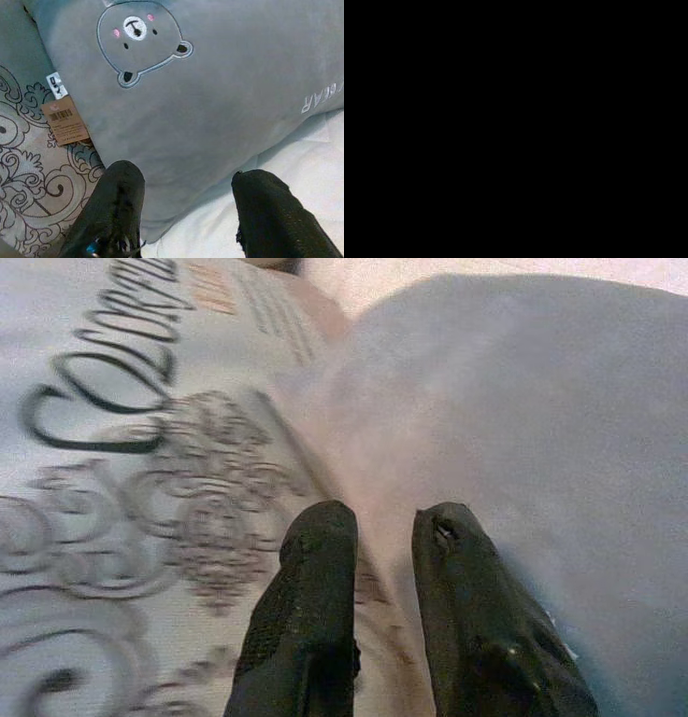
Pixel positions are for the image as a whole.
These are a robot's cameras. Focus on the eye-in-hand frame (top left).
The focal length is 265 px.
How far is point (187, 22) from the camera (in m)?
0.246
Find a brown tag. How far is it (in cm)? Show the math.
Pixel: (66, 120)
Endpoints: (55, 100), (75, 142)
Size in the image = √((75 - 55)² + (142 - 100)²) = 47 px
True size ≈ 5.1 cm
Depth = focal length · true size / size in the image = 265 · 5.1 / 47 = 28.8 cm
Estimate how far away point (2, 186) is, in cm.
27.7
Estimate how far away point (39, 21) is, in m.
0.278
